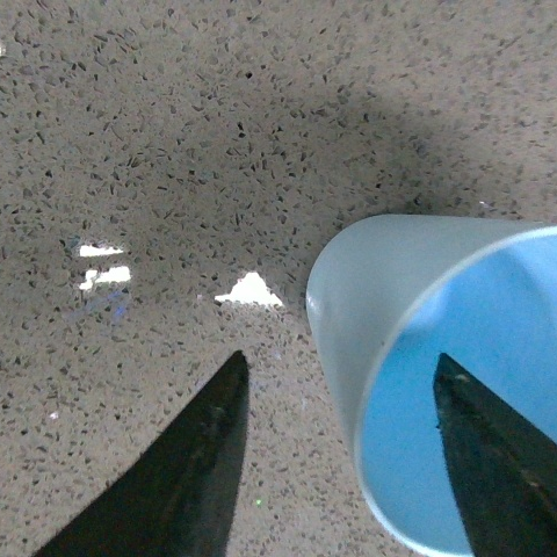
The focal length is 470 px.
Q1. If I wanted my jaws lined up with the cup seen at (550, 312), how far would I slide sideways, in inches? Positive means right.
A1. 2.5

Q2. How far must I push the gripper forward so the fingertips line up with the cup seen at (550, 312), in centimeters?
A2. 3.2

